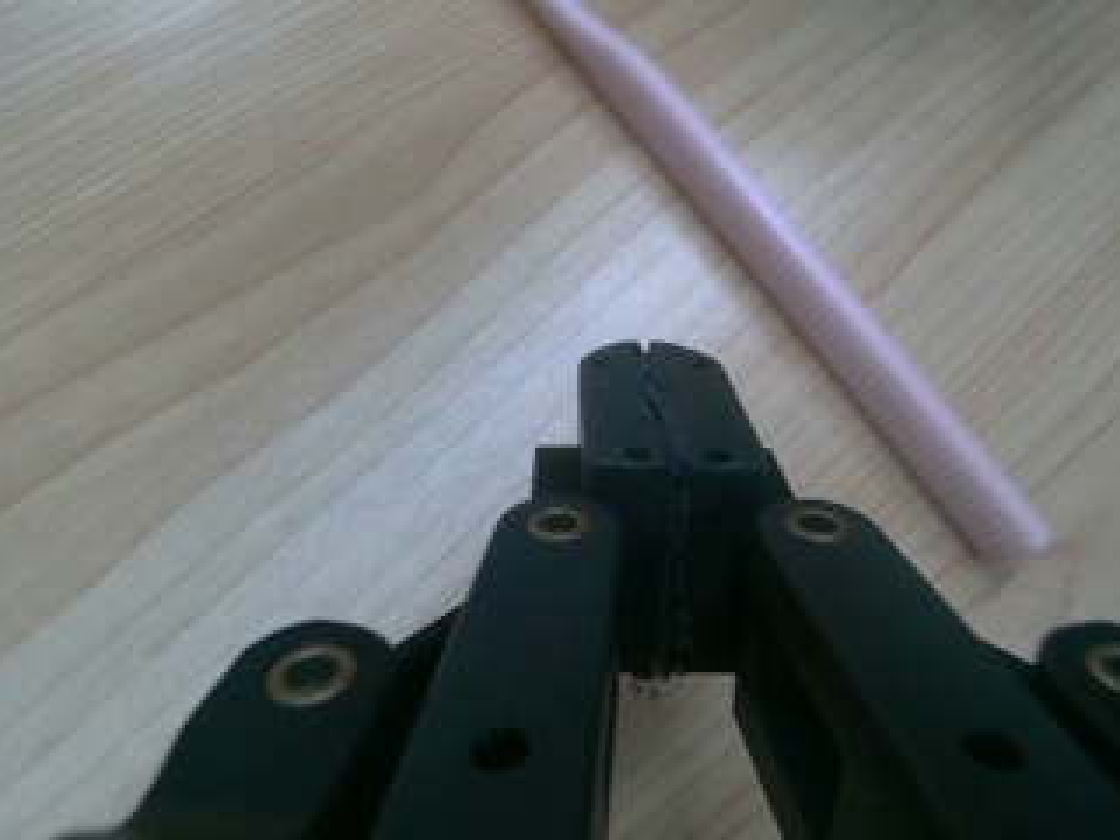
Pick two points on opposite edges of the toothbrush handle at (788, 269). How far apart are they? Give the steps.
Actual size: about 1.2 cm
Opposite edges: (764, 290), (813, 250)
Size in pixels = sqrt((813 - 764)^2 + (290 - 250)^2) = 63 px
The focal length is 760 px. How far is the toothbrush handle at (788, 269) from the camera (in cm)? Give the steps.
Depth = focal length * actual size / size in pixels = 760 * 1.2 / 63 = 14.5 cm
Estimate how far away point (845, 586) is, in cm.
6.8
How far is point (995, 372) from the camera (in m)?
0.141
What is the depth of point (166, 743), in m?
0.109
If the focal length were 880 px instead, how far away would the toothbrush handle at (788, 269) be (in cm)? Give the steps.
Depth = focal length * actual size / size in pixels = 880 * 1.2 / 63 = 16.8 cm
